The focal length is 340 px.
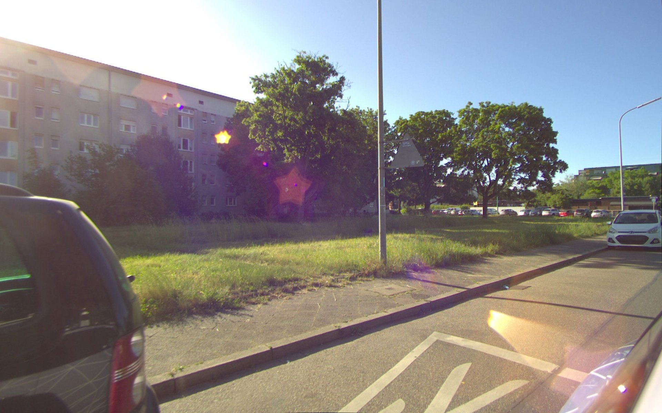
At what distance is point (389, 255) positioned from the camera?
793 centimetres

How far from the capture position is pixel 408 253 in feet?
27.9

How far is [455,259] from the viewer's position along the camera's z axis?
942 cm

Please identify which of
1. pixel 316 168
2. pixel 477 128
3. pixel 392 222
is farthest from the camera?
pixel 477 128

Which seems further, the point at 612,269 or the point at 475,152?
the point at 475,152

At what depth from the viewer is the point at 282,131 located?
23768 mm

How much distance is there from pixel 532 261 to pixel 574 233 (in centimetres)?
912

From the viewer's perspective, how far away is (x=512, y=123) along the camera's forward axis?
120 feet

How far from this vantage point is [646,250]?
39.6 feet

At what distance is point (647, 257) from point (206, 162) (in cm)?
4365

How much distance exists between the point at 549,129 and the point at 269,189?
1168 inches

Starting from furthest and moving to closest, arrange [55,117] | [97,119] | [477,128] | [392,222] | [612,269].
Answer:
1. [477,128]
2. [97,119]
3. [55,117]
4. [392,222]
5. [612,269]

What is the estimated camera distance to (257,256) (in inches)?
351

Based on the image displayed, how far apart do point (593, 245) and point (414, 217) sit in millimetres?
11836

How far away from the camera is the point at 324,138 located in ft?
88.1

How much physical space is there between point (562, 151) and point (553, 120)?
3.40 metres

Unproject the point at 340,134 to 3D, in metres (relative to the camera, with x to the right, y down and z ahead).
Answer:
(0.97, -4.64, 24.09)

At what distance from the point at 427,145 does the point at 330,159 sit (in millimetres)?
37417

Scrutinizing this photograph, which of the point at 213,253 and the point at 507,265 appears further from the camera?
the point at 213,253

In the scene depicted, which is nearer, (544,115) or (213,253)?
(213,253)

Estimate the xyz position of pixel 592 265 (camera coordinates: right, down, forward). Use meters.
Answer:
(7.15, 1.64, 9.21)

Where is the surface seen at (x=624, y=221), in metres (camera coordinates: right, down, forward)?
(11.74, 0.71, 13.48)

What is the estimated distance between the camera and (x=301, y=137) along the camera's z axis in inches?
932
